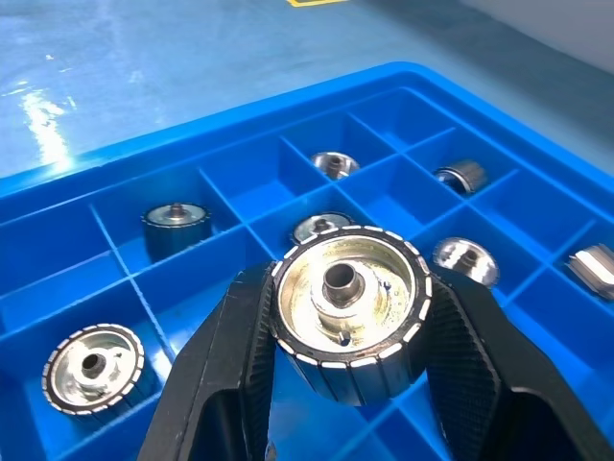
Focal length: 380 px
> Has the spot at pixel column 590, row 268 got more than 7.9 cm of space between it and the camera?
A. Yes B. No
A.
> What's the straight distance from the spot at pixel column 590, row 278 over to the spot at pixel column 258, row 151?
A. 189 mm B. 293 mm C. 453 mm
A.
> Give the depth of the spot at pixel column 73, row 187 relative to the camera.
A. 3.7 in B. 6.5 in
B.
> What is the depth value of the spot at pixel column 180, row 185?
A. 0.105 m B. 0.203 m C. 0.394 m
B.
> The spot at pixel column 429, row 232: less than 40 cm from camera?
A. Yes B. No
A.
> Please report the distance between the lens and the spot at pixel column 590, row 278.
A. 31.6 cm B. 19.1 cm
B.
